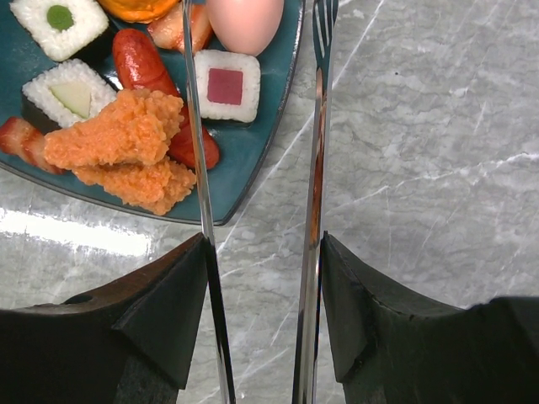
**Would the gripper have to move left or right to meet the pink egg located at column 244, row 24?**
Left.

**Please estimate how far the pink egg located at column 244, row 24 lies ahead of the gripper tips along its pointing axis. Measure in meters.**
About 0.118 meters.

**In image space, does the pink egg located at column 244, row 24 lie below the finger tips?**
No.

